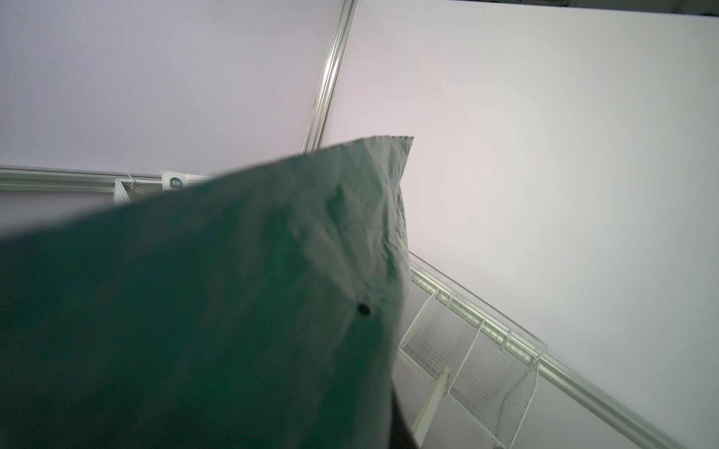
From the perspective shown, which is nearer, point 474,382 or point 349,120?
point 474,382

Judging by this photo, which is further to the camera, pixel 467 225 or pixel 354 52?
pixel 354 52

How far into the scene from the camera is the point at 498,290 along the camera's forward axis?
522 millimetres

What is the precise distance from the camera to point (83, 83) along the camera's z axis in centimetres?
41.4

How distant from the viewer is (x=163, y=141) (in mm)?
528

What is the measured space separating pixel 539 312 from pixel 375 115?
22.45 inches

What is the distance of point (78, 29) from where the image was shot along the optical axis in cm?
38.9

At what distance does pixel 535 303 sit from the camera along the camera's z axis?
1.589 feet

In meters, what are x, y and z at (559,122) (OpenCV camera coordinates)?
(0.367, -0.166, 0.466)

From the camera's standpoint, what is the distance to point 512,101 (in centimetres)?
51.0

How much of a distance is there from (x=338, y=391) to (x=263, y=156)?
732 mm

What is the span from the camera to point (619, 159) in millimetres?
416

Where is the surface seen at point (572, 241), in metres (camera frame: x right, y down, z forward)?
(0.378, 0.039, 0.450)

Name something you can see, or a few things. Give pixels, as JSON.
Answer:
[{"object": "bag", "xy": [233, 311]}]

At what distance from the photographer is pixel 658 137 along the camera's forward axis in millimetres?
392

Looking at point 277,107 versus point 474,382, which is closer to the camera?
point 474,382

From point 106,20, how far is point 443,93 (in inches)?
24.93

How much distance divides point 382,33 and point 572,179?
0.56 metres
